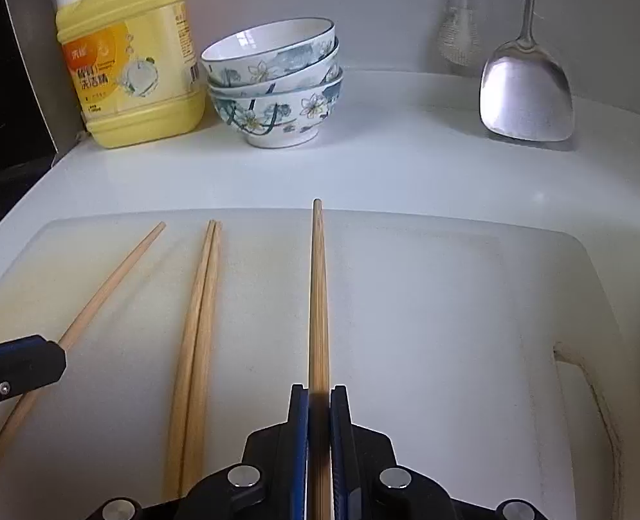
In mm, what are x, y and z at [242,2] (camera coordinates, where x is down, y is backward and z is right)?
(-278, -352, -80)

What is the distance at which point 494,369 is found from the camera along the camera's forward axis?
148 millimetres

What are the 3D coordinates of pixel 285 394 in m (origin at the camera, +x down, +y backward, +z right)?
(0.052, -0.146, -0.013)

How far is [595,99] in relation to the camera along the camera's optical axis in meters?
0.354

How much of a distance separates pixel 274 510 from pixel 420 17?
0.427 meters

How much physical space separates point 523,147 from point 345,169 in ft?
0.584

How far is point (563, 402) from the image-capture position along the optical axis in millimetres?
134

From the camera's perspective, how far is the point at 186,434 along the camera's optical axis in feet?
0.434

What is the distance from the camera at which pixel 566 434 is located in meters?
0.122

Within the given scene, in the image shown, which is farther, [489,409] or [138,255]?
[138,255]

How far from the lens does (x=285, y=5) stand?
1.156ft

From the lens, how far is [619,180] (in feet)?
0.948

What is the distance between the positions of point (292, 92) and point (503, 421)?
10.23 inches

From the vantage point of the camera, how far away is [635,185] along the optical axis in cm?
28.4

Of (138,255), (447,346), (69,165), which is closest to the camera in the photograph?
(447,346)

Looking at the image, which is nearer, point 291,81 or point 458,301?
point 458,301

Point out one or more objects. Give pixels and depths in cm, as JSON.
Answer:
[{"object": "cutting board", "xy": [443, 321], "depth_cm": 16.8}]

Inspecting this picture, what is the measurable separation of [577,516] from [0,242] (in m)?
0.457
